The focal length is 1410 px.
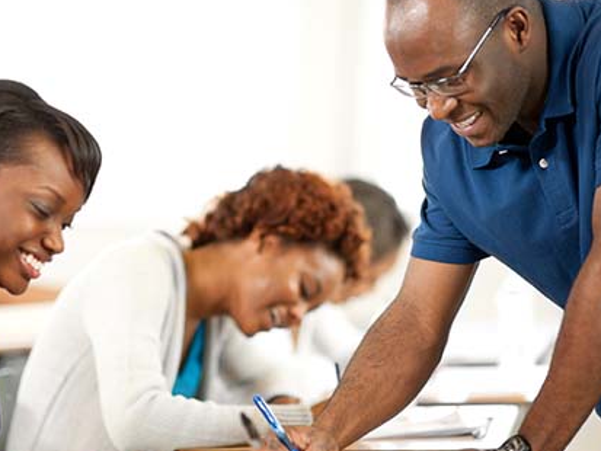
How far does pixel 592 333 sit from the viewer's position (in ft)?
5.58

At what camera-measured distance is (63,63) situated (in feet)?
21.0

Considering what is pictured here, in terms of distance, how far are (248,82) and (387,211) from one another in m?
2.22

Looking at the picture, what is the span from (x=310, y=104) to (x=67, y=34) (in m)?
1.17

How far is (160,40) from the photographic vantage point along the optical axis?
6487 millimetres

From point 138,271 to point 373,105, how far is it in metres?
3.67

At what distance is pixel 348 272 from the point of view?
341 centimetres

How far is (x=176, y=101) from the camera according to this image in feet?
21.4

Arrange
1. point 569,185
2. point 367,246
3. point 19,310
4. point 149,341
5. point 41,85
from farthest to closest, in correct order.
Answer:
1. point 41,85
2. point 19,310
3. point 367,246
4. point 149,341
5. point 569,185

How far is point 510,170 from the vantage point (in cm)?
201

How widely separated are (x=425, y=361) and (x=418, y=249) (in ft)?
0.57

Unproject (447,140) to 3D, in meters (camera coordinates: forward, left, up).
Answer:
(2.11, -0.22, 0.13)

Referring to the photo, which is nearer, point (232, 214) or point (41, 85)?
point (232, 214)

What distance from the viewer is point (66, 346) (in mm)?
3010

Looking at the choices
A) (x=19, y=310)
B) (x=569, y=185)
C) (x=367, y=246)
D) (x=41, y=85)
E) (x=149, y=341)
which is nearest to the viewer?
(x=569, y=185)

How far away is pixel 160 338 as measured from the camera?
9.99 feet

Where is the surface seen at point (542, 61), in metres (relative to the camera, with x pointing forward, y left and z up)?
(1.91, -0.33, 0.22)

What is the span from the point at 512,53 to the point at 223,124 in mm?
4807

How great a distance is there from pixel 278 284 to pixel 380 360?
114cm

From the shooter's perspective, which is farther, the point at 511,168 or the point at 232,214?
the point at 232,214

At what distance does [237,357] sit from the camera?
11.5 feet

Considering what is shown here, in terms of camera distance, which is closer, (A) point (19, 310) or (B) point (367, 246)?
(B) point (367, 246)

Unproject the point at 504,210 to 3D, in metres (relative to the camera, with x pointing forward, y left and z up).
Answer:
(2.03, -0.29, 0.02)
